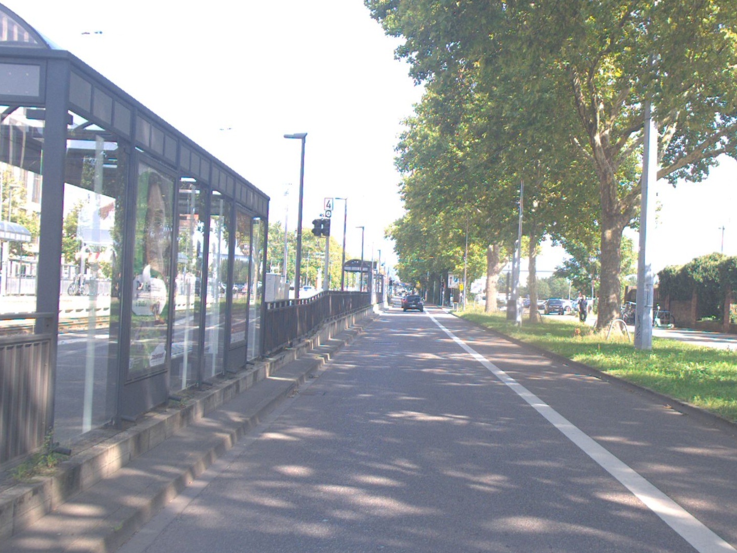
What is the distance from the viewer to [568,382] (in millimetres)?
13934

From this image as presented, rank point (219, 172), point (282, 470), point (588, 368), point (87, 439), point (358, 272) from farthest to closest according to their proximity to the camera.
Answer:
point (358, 272)
point (588, 368)
point (219, 172)
point (282, 470)
point (87, 439)

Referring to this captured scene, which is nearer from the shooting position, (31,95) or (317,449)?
(31,95)

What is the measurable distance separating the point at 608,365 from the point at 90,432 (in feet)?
38.2

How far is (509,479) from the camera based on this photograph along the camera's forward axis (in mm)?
6495

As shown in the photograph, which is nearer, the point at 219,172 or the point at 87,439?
the point at 87,439

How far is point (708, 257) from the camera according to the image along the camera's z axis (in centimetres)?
4331

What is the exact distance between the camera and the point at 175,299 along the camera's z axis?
325 inches

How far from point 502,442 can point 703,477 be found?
2.09m

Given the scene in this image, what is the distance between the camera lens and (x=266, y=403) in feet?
33.9

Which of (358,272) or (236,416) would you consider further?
(358,272)

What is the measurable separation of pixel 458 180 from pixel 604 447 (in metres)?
40.1

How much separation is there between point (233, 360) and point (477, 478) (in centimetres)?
527

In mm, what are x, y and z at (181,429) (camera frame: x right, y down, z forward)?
(-1771, 1377, 8033)

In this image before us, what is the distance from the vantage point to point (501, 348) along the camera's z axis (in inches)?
890

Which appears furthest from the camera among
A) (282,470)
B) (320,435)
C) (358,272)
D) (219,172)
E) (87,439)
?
(358,272)

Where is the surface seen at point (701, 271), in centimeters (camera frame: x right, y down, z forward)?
(1763, -24, 4305)

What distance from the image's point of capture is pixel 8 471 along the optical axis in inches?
200

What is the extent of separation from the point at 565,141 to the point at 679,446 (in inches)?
936

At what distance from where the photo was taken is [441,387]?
513 inches

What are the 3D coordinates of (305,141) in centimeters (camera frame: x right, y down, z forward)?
(-147, -303, 1980)

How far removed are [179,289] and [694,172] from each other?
33197 millimetres

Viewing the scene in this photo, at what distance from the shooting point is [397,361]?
17908 millimetres
